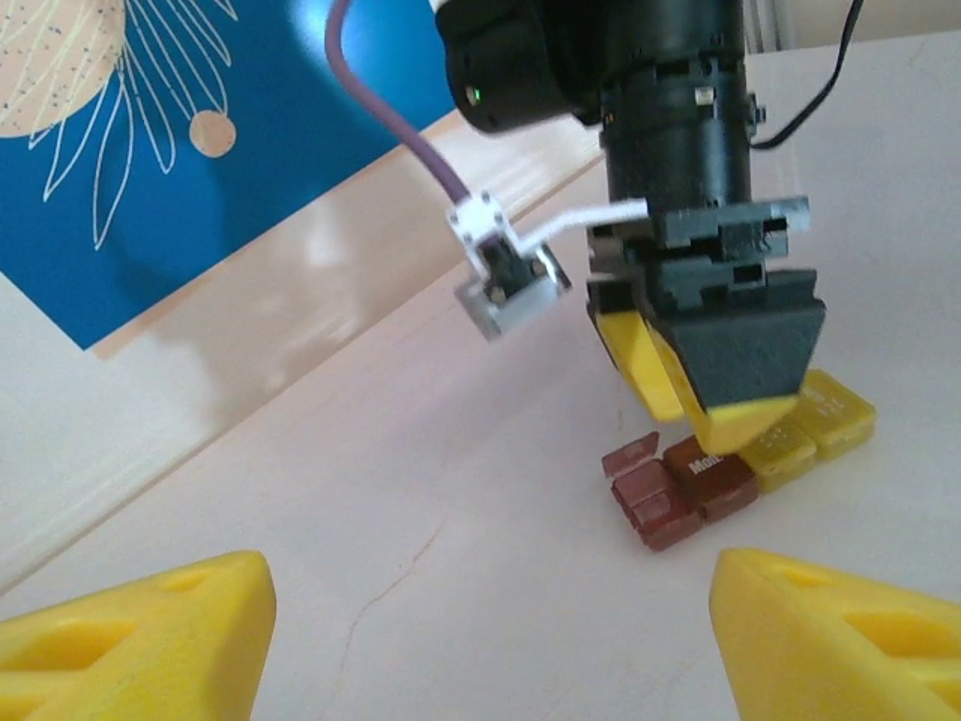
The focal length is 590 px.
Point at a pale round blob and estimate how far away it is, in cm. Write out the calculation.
Pixel: (212, 128)
Edge pixels: (213, 111), (213, 156)
Size in pixels = 156 - 111 = 45 px
Actual size ≈ 3.5 cm
Distance = focal length * actual size / size in pixels = 590 * 3.5 / 45 = 45.9 cm
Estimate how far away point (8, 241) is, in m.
0.44
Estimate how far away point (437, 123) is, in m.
0.57
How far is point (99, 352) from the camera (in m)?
0.49
